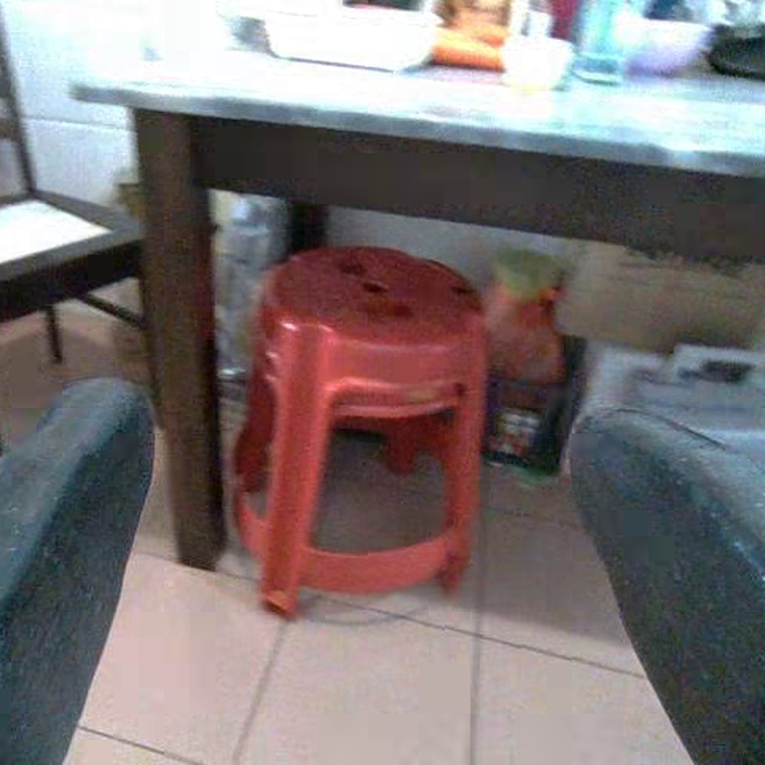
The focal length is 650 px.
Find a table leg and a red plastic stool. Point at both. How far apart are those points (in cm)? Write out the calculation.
Table leg: pixel (177, 215), depth ≈ 68.5 cm
Red plastic stool: pixel (372, 343), depth ≈ 74.4 cm
Difference across the image ≈ 24.7 cm
Depth difference = 74.4 − 68.5 = 5.9 cm
Straight-line distance = √(difference across the image² + depth difference²) = √(24.7² + 5.9²) = 25.4 cm
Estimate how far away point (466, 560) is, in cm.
97.3
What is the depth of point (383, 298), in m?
0.825
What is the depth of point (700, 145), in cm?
51.1
